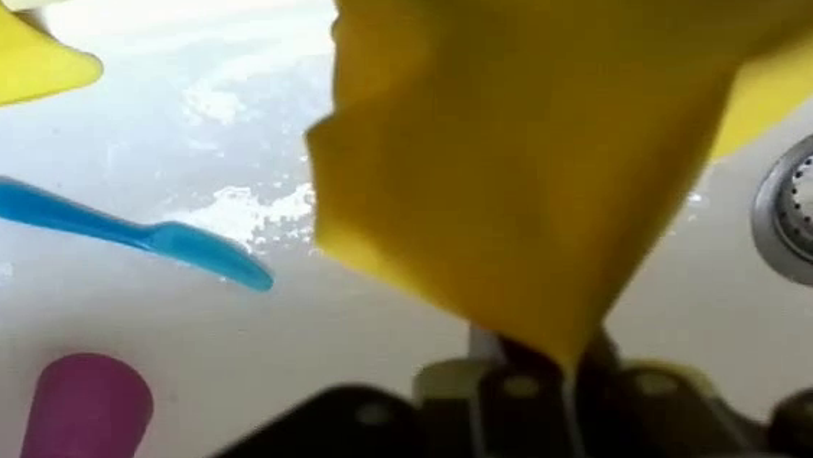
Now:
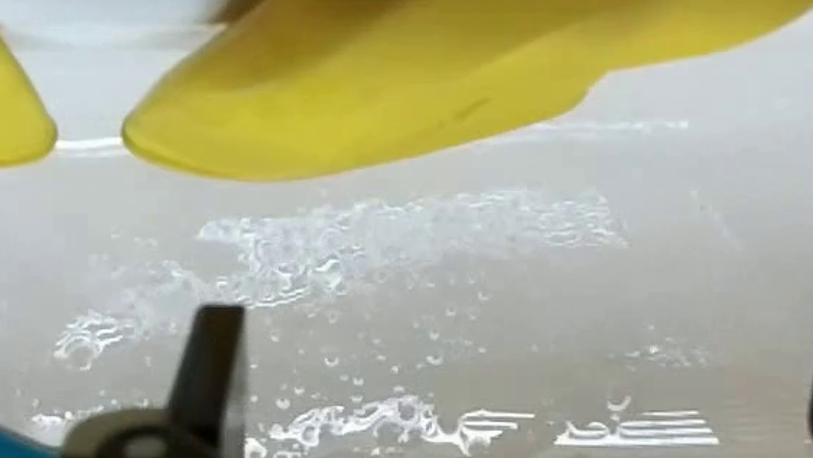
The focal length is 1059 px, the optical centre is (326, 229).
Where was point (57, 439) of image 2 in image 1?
[151, 220]
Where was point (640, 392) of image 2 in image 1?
hidden
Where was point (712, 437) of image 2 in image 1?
hidden
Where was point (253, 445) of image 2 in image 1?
[265, 211]
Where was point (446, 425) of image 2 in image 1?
hidden
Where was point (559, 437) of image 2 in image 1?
hidden
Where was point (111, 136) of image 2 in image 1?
[145, 39]
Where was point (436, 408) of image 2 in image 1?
hidden
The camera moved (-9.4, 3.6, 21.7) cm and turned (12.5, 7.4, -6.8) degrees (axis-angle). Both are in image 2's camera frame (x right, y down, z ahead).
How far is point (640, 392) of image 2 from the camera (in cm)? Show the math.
Match in image 1: hidden, so can't triangulate
Depth by eye ≈ 37.9 cm
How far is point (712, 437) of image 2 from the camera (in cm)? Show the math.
Match in image 1: hidden, so can't triangulate
Depth by eye ≈ 38.6 cm
